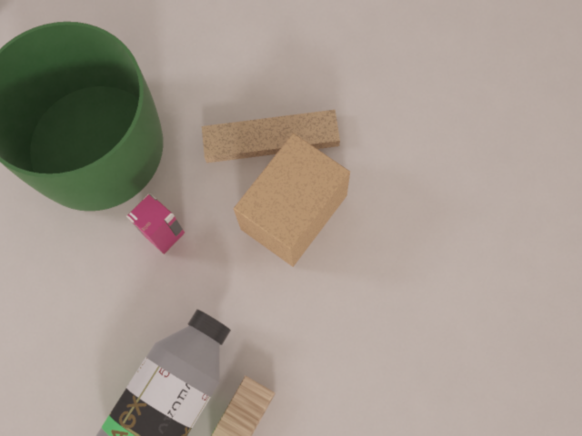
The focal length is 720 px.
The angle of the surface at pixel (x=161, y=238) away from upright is 0 degrees.
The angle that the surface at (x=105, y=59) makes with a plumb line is 2 degrees.
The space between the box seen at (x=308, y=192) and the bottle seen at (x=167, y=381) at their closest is 69mm.
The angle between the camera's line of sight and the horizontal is 73 degrees.
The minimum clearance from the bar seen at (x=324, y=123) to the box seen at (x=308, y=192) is 8mm.
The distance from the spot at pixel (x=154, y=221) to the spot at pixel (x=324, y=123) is 164mm.
